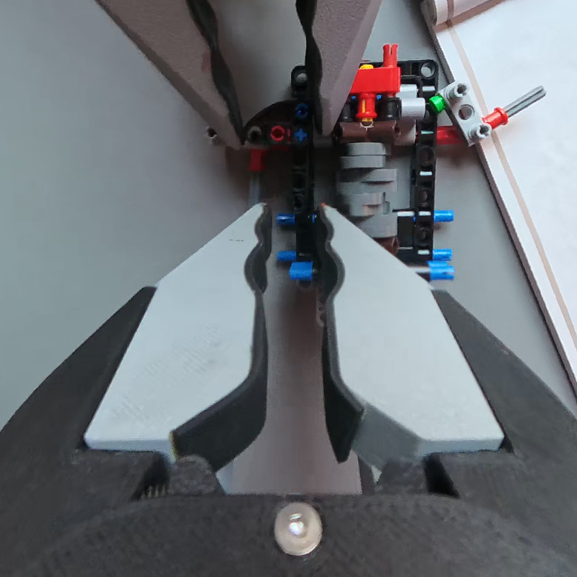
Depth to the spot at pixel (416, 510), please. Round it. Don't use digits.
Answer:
five centimetres
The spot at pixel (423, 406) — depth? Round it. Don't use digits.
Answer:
seven centimetres
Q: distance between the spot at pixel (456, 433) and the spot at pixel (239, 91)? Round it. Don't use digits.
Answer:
fifteen centimetres
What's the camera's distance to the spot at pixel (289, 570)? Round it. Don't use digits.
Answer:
five centimetres
